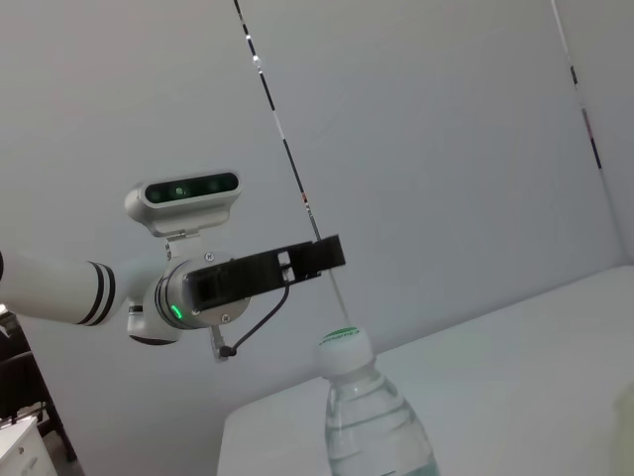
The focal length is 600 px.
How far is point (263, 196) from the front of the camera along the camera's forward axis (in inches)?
31.78

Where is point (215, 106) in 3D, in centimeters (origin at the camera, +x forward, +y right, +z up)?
(78.8, -14.1, 17.4)

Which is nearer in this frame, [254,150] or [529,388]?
[529,388]

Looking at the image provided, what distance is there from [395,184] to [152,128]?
0.33 m

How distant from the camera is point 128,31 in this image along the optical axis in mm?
764

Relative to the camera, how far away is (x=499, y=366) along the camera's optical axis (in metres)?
0.67

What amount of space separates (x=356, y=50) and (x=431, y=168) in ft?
0.62

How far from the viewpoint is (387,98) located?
2.662 feet

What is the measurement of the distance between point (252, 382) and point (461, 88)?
1.617 ft

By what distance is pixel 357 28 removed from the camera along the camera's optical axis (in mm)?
796

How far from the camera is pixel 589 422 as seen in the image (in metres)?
0.51

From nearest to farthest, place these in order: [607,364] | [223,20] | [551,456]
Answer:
[551,456], [607,364], [223,20]

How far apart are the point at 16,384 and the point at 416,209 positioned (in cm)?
304.1

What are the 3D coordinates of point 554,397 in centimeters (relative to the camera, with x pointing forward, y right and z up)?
(56.9, 21.7, -14.8)

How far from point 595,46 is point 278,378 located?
600 millimetres

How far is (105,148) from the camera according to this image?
0.78 meters

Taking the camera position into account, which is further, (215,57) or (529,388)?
(215,57)

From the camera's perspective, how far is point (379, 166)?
2.691 ft

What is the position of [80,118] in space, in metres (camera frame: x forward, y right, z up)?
(0.769, -0.308, 0.153)

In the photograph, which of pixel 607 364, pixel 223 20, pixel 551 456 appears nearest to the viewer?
pixel 551 456

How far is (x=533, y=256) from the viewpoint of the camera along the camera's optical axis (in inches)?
33.70

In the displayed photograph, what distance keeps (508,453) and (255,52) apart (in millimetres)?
563

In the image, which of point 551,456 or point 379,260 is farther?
point 379,260
